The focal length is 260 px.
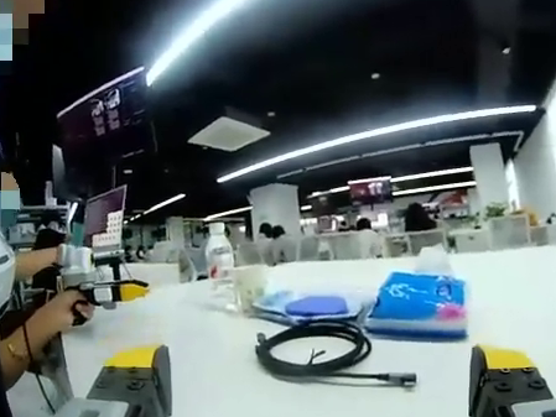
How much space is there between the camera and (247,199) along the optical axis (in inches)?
214.69

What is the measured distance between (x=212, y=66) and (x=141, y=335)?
2.962 metres

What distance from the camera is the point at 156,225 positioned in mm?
5357

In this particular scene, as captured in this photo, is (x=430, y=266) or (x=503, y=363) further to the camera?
(x=430, y=266)

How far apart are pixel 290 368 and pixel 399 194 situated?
17.380 ft

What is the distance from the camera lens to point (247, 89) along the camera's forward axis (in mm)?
3124

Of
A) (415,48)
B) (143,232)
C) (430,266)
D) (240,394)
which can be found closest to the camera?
(240,394)

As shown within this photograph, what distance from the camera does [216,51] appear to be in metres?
2.401

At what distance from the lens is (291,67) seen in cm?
274.3

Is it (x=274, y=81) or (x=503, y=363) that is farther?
(x=274, y=81)

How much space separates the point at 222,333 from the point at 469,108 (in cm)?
447.2

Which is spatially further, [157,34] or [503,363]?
[157,34]

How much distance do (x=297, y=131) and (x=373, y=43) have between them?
2.133 meters

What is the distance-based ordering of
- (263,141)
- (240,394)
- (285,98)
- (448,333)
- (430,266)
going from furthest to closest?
(263,141), (285,98), (430,266), (448,333), (240,394)

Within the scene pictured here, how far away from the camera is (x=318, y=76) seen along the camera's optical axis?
2.903 metres

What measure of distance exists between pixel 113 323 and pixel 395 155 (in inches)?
207.88

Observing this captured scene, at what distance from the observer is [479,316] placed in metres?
0.264

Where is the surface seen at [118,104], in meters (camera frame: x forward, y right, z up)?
(0.879, -0.672, 0.438)

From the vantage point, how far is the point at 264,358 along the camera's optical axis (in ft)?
0.819

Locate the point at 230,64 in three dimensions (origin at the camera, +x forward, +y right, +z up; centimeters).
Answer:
(264.7, -58.0, 163.7)

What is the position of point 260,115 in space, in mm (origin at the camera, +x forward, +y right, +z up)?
(3750, -284, 1385)

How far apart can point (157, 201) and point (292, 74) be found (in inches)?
158.73

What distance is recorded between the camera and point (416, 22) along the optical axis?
185.1cm
